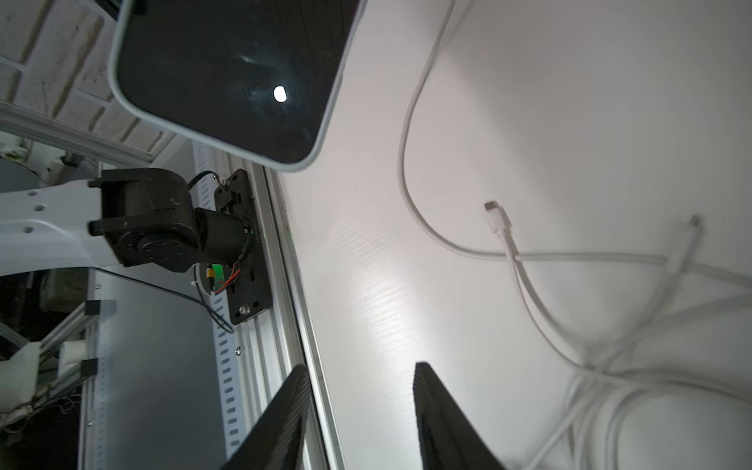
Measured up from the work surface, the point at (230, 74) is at 8 in.
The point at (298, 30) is 7 in above the work surface.
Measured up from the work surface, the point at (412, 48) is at 0 in.
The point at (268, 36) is 7 in above the work surface.
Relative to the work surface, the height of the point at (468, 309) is 0 in.
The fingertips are 6 in off the work surface.
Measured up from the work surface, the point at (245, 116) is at 7 in.
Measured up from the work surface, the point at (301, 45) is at 7 in.
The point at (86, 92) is 5 in above the work surface.
